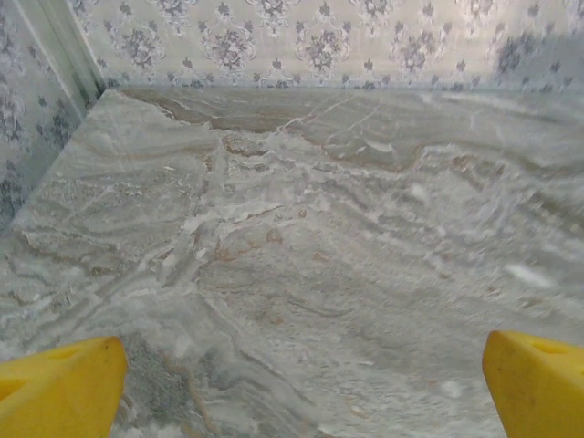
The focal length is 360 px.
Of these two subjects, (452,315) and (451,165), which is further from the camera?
(451,165)

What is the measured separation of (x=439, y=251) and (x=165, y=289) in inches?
8.56

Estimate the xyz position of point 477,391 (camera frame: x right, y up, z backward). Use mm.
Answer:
(113, -108, -222)

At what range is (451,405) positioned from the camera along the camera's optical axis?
0.712 feet

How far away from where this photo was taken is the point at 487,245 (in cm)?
29.2

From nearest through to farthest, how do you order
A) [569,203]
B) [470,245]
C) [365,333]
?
[365,333], [470,245], [569,203]

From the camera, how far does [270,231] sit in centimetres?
30.5

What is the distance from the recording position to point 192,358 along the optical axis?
0.780 feet

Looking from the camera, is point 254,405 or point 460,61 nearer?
point 254,405

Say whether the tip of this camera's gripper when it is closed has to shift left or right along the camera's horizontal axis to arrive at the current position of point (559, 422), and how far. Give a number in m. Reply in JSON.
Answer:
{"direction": "right", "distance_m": 0.049}

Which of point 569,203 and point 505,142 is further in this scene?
point 505,142

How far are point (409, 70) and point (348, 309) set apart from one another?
336 millimetres

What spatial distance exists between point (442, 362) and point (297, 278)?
0.115 meters

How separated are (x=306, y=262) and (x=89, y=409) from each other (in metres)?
0.212

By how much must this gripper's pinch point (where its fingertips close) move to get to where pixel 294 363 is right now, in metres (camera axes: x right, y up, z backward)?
(-0.003, -0.060, -0.142)

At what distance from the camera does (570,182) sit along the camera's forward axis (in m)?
0.336

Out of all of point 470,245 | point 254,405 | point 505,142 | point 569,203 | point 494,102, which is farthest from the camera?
point 494,102

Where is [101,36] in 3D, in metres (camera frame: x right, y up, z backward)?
(-0.241, 0.226, -0.438)

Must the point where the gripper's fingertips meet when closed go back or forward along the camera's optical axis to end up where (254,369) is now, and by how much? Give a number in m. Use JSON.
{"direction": "forward", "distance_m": 0.140}

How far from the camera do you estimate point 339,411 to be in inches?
8.51

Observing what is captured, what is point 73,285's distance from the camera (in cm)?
27.4

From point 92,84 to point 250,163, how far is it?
27.7 cm

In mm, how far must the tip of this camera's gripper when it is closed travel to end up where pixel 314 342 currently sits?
158

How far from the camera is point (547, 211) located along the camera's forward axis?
31.3 centimetres

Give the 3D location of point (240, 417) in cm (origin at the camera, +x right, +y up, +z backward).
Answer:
(-3.4, -12.0, -21.5)

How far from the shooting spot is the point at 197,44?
1.441ft

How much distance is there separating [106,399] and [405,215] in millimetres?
272
